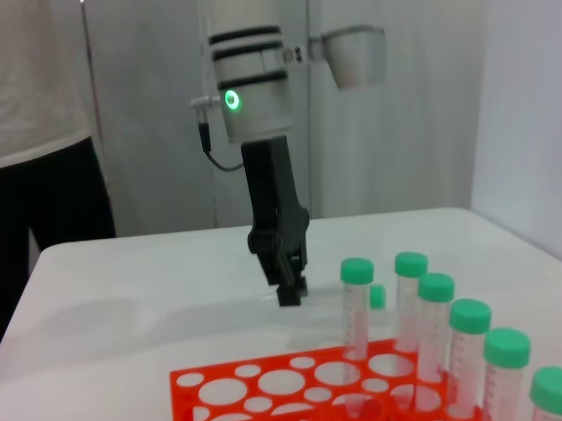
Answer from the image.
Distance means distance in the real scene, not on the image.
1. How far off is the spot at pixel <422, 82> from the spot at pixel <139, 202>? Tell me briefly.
Just about 117.4 centimetres.
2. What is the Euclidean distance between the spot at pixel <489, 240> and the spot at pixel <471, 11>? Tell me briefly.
Estimated: 48.8 centimetres.
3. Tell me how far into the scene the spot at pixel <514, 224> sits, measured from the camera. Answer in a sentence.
That's 81.5 centimetres.
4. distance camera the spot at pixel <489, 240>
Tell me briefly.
80.1 centimetres or so.
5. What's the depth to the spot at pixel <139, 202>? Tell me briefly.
208.8 centimetres.
